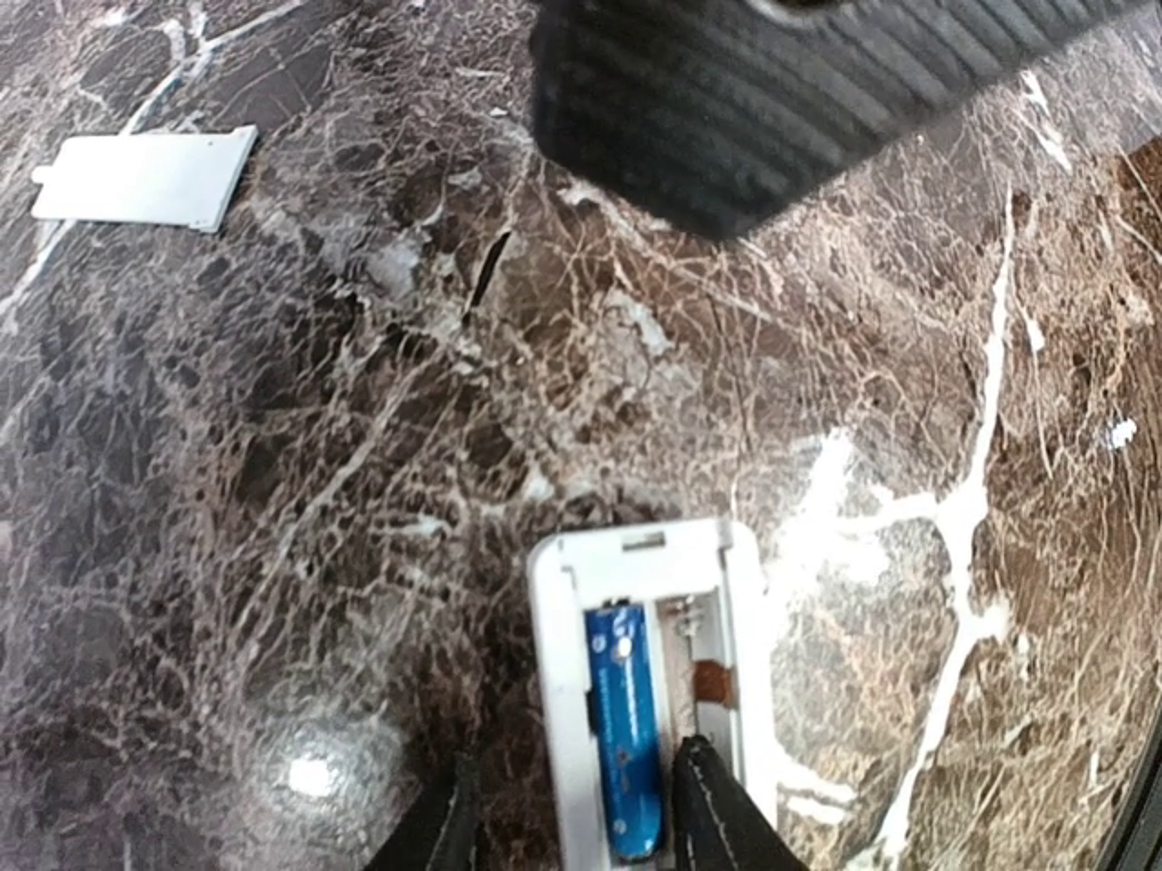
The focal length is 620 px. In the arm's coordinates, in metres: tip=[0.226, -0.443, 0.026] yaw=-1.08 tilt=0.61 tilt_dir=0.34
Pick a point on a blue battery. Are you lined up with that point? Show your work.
Blue battery: at (614, 630)
Where the gripper would land if lowered vertically: (580, 767)
Error right in the image ~ 0.005 m
Error up in the image ~ 0.024 m
Image right, in the arm's axes = (cos(yaw), sin(yaw)) = (cos(-1.08), sin(-1.08)) = (0.471, -0.882)
Image up, in the arm's axes = (-sin(yaw), cos(yaw)) = (0.882, 0.471)
Move = error right * image right + error up * image up = 0.005 * (0.471, -0.882) + 0.024 * (0.882, 0.471) = (0.024, 0.007) m
New position = tip + move = (0.226, -0.443) + (0.024, 0.007) = (0.250, -0.436) m
Distance to move = sqrt(0.024**2 + 0.007**2) = 0.025 m
Lined up (within 0.02 m)? 0.025 >= 0.02, so no
